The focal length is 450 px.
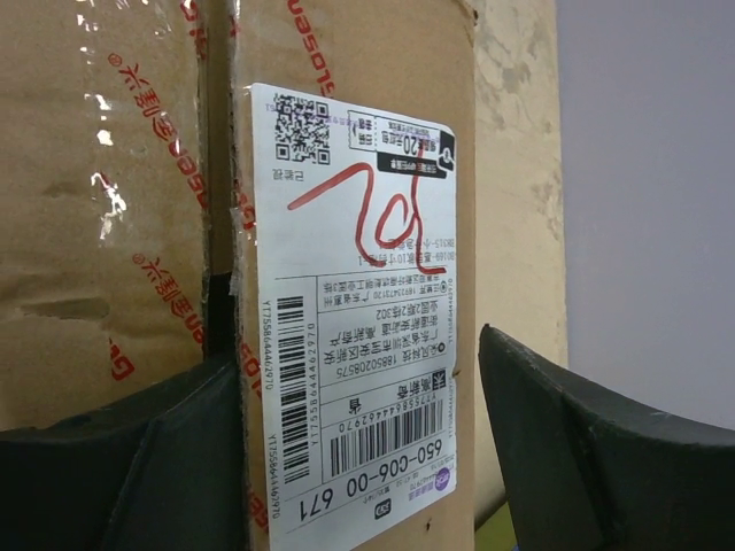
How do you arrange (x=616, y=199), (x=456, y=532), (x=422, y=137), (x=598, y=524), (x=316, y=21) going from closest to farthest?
(x=598, y=524) < (x=316, y=21) < (x=422, y=137) < (x=456, y=532) < (x=616, y=199)

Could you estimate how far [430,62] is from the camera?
0.482 ft

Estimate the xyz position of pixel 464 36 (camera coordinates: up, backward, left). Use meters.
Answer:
(0.085, -0.155, -0.030)

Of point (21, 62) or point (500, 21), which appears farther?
point (500, 21)

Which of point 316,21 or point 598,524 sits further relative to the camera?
point 316,21

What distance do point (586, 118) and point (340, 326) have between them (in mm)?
469

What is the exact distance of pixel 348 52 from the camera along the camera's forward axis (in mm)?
128

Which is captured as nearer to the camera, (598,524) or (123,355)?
(598,524)

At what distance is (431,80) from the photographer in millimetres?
148

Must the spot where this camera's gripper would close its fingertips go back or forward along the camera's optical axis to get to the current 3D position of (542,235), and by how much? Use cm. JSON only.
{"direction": "forward", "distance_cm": 35.1}

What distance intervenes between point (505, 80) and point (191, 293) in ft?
1.43

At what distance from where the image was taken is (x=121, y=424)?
7.1cm

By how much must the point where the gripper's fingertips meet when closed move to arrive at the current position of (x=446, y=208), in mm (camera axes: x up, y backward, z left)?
(44, -7, -26)

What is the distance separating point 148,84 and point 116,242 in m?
0.04

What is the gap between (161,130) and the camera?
100 millimetres

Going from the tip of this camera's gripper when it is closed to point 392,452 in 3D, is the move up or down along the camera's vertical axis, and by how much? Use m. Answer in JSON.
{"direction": "down", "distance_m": 0.037}

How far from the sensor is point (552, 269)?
1.687ft

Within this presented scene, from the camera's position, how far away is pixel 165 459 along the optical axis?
0.08 metres

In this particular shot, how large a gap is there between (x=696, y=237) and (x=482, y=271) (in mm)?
204

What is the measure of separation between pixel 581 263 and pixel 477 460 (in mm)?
251

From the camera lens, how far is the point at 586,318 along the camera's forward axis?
525mm

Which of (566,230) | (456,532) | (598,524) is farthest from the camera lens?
(566,230)

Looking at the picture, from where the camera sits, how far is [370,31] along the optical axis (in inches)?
5.19

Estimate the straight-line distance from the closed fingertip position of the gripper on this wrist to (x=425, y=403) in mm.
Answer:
31

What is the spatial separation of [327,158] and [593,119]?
1.494 feet

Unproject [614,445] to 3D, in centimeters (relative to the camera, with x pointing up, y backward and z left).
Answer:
(-2.5, -6.7, -3.6)

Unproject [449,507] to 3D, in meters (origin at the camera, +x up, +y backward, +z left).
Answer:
(-0.083, -0.166, -0.027)
